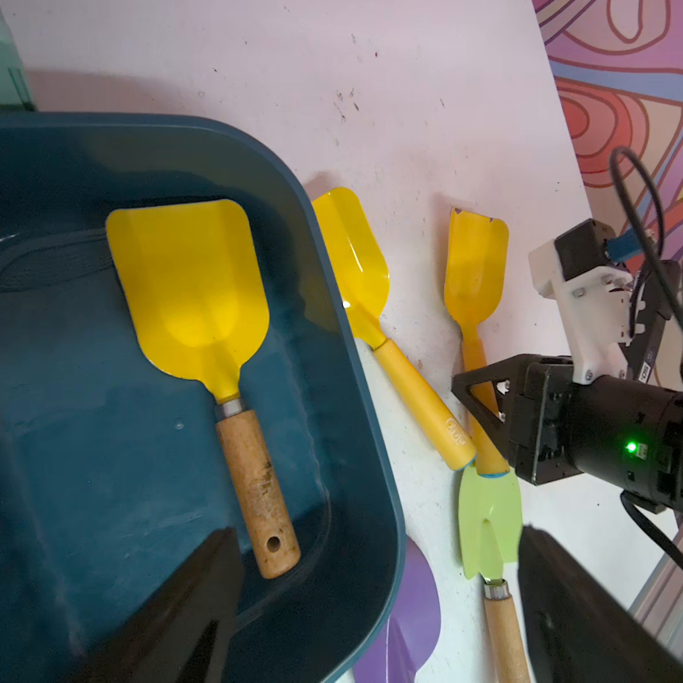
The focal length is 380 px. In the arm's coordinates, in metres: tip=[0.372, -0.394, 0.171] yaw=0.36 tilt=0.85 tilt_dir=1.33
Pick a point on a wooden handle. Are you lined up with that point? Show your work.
Wooden handle: at (258, 488)
Spot straight below the gripper: (248, 482)
Error right in the image: about 0.005 m
Error up in the image: about -0.003 m
Image right, in the arm's axes = (cos(yaw), sin(yaw)) = (cos(0.36), sin(0.36)) = (0.936, 0.352)
Image up, in the arm's axes = (-sin(yaw), cos(yaw)) = (-0.352, 0.936)
Move = error right * image right + error up * image up = 0.005 * (0.936, 0.352) + (-0.003) * (-0.352, 0.936) = (0.006, -0.001) m
Goal = tip + move = (0.372, -0.394) + (0.006, -0.001) = (0.378, -0.395) m
Distance to move = sqrt(0.006^2 + (-0.001)^2) = 0.006 m
Lined up (within 0.02 m)? 0.006 < 0.02, so yes
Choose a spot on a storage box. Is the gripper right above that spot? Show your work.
Storage box: at (5, 414)
Spot straight below the gripper: (248, 482)
Error right in the image: about -0.101 m
Error up in the image: about 0.032 m
Image right, in the arm's axes = (cos(yaw), sin(yaw)) = (cos(0.36), sin(0.36)) = (0.936, 0.352)
Image up, in the arm's axes = (-sin(yaw), cos(yaw)) = (-0.352, 0.936)
Move = error right * image right + error up * image up = -0.101 * (0.936, 0.352) + 0.032 * (-0.352, 0.936) = (-0.106, -0.006) m
Goal = tip + move = (0.372, -0.394) + (-0.106, -0.006) = (0.266, -0.400) m
Distance to move = sqrt((-0.106)^2 + (-0.006)^2) = 0.106 m
Lined up (within 0.02 m)? 0.106 >= 0.02, so no
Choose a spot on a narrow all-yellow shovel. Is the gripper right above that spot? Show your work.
Narrow all-yellow shovel: at (475, 266)
Spot straight below the gripper: (248, 482)
Error right in the image: about 0.178 m
Error up in the image: about 0.146 m
Image right, in the arm's axes = (cos(yaw), sin(yaw)) = (cos(0.36), sin(0.36)) = (0.936, 0.352)
Image up, in the arm's axes = (-sin(yaw), cos(yaw)) = (-0.352, 0.936)
Move = error right * image right + error up * image up = 0.178 * (0.936, 0.352) + 0.146 * (-0.352, 0.936) = (0.115, 0.199) m
Goal = tip + move = (0.372, -0.394) + (0.115, 0.199) = (0.487, -0.195) m
Distance to move = sqrt(0.115^2 + 0.199^2) = 0.230 m
Lined up (within 0.02 m)? 0.230 >= 0.02, so no
